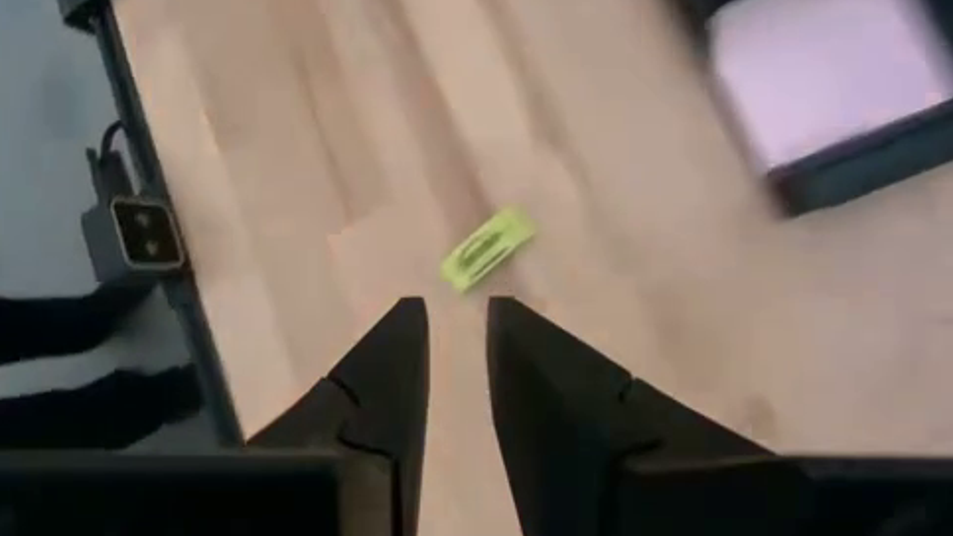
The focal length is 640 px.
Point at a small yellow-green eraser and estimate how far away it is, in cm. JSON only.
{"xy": [504, 231], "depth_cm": 32.0}
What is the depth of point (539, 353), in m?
0.08
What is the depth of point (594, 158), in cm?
31.0
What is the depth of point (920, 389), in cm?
25.4
